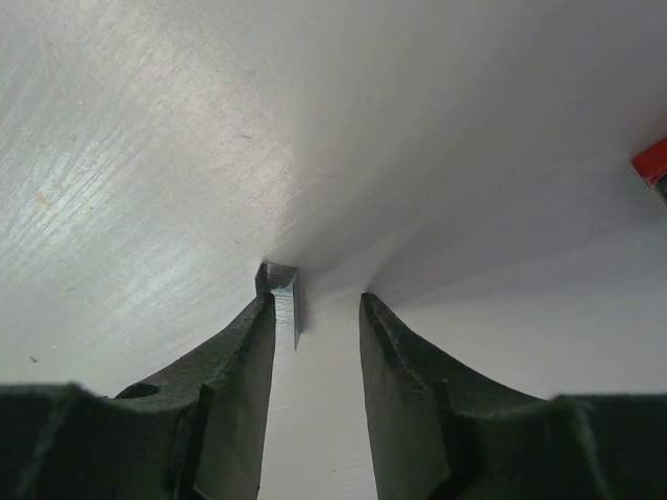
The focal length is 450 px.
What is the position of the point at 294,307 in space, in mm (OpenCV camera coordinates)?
(-14, 20, 154)

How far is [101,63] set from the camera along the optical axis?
0.112m

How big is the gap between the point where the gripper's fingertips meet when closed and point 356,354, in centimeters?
3.4

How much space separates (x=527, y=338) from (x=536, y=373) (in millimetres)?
20

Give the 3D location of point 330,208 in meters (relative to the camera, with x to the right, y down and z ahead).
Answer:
(-0.001, -0.012, 0.130)

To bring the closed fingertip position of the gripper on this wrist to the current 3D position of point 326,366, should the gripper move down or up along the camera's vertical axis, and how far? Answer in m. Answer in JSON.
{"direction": "down", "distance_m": 0.029}

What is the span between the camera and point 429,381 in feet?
0.252

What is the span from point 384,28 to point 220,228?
0.076 metres

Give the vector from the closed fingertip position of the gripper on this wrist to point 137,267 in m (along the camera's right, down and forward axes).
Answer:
(-0.064, -0.011, 0.007)

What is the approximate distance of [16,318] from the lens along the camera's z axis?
0.185m

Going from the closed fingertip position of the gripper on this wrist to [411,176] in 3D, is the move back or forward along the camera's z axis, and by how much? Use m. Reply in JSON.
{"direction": "back", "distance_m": 0.029}

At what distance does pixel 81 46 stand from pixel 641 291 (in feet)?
0.552

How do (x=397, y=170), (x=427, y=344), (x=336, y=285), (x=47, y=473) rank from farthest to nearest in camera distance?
(x=336, y=285) > (x=397, y=170) > (x=427, y=344) > (x=47, y=473)

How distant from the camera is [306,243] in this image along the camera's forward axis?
139mm

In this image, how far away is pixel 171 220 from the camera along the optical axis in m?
0.141

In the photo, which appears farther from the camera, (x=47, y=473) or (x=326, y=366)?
(x=326, y=366)

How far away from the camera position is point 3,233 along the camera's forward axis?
6.10 inches

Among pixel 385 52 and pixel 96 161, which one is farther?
pixel 96 161

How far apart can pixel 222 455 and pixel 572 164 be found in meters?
0.103

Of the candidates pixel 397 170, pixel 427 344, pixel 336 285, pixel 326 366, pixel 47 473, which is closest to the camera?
pixel 47 473

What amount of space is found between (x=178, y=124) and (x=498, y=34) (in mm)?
82

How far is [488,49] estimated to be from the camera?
98mm

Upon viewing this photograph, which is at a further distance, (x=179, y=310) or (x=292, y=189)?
(x=179, y=310)

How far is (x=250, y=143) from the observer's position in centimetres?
12.0

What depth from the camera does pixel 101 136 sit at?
0.125 m

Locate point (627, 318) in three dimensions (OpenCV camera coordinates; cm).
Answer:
(9.2, 2.1, 14.1)

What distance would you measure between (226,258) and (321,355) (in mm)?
55
